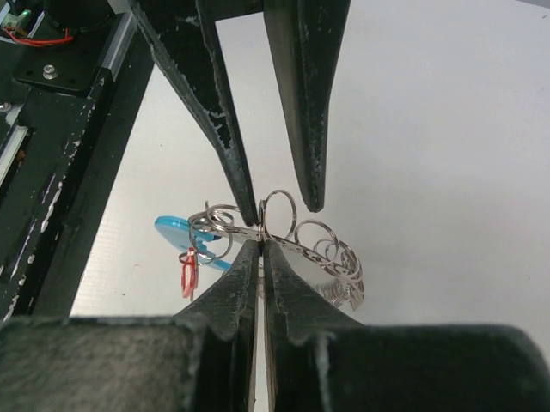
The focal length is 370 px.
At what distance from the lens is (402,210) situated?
0.373 metres

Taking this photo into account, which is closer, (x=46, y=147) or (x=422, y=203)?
(x=46, y=147)

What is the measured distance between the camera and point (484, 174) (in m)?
0.413

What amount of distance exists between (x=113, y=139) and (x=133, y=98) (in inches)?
2.10

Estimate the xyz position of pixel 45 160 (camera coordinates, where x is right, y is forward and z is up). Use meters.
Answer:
(-0.205, 0.322, 0.041)

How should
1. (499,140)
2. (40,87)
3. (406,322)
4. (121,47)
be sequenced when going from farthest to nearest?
1. (499,140)
2. (121,47)
3. (40,87)
4. (406,322)

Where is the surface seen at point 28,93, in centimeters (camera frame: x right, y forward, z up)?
(-23.5, 34.2, 10.7)

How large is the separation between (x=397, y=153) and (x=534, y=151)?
181 mm

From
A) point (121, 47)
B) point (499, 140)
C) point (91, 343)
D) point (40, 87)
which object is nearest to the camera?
point (91, 343)

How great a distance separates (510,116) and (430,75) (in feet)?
0.358

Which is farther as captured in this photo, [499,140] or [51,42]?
[499,140]

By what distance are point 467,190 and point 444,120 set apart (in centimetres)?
9.2

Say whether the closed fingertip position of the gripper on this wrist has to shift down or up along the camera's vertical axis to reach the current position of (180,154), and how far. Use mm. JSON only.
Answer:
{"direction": "up", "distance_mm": 67}

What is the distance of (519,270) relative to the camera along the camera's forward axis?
37.0 centimetres

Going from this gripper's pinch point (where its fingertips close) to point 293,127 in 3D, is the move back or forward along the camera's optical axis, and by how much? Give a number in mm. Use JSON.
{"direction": "back", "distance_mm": 31}

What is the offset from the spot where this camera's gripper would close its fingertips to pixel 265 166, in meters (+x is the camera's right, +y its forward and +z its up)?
(-0.004, 0.216, 0.057)

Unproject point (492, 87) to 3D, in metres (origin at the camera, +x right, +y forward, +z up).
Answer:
(0.279, 0.477, 0.152)

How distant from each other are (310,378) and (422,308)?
336 mm

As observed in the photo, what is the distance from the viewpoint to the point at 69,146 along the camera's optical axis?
0.331 meters

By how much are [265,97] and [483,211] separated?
0.261 m

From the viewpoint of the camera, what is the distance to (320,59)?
100mm

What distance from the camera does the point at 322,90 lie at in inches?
4.12

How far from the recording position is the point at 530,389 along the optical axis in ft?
0.102

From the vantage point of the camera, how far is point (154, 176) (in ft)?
1.109

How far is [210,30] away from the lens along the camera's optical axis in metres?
0.092

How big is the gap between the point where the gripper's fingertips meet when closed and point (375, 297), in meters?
0.214

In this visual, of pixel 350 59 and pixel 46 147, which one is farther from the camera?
pixel 350 59
